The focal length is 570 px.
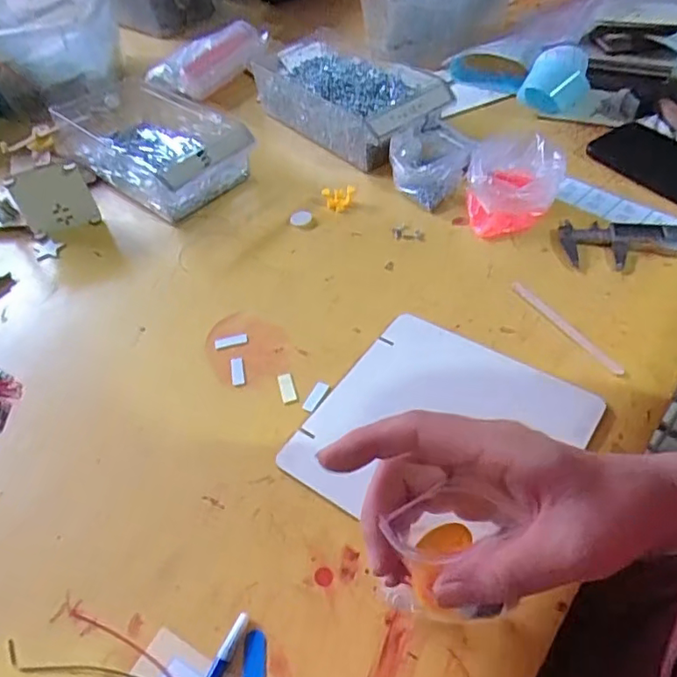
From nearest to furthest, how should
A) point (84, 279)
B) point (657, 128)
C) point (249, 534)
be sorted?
point (249, 534) → point (84, 279) → point (657, 128)

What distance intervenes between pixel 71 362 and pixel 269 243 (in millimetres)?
222

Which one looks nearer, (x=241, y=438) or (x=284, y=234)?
(x=241, y=438)

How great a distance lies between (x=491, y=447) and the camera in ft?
0.841

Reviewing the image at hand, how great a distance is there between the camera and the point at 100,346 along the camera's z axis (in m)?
0.516

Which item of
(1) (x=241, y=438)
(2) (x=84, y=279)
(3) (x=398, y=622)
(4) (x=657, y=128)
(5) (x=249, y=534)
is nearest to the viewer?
(3) (x=398, y=622)

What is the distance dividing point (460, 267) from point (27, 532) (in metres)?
0.416

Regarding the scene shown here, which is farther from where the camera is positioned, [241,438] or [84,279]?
[84,279]

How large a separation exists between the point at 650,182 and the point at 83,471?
0.620 metres

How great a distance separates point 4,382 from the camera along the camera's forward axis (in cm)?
48.6

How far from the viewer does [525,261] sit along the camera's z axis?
53.7cm

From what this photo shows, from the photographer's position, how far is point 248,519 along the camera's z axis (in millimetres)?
389

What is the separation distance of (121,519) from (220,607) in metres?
0.100

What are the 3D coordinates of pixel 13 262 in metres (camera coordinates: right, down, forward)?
(-0.344, -0.081, 0.599)

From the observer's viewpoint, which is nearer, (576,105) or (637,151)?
(637,151)

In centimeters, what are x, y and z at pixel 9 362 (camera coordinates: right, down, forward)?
(-29.7, 2.1, 50.8)

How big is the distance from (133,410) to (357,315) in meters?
0.207

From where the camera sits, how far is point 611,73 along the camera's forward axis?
27.65 inches

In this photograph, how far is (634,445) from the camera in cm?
42.1

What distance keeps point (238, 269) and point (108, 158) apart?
247 millimetres

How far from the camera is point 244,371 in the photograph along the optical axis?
47.4 centimetres

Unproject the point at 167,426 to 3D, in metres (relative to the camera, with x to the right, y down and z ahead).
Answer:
(-0.135, 0.070, 0.447)

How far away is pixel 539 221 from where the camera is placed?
0.559 metres
